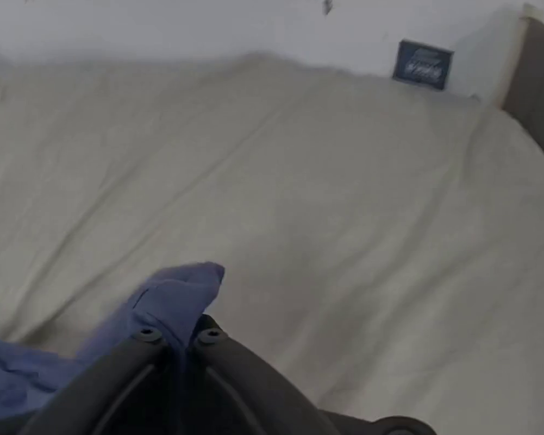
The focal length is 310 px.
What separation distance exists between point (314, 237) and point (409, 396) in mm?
227

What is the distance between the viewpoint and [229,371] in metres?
0.078

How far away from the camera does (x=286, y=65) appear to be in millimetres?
794

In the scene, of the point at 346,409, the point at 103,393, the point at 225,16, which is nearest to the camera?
the point at 103,393

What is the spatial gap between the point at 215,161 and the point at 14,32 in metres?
1.064

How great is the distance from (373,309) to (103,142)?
1.672 feet

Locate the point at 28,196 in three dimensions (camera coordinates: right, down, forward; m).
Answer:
(-0.382, -0.025, 0.383)

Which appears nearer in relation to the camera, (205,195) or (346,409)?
(346,409)

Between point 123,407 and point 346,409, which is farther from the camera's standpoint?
point 346,409

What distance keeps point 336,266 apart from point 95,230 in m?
0.318

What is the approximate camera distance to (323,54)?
0.808 m

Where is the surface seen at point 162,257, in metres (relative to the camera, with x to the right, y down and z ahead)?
(-0.132, 0.051, 0.361)

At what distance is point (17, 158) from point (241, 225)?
45.1 centimetres

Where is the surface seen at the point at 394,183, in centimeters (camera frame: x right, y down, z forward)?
(20.5, -4.9, 49.3)

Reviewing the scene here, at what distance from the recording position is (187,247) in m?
0.375

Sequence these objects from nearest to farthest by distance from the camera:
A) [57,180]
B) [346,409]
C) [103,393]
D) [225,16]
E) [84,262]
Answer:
[103,393] < [346,409] < [84,262] < [57,180] < [225,16]

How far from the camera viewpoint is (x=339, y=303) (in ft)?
1.138

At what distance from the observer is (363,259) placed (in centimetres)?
38.9

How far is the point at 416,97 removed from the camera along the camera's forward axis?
0.760 metres

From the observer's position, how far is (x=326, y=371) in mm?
296

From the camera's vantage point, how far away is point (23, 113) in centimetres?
54.3

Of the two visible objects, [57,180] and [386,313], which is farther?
[57,180]

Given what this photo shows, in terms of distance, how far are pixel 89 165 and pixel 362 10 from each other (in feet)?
2.570
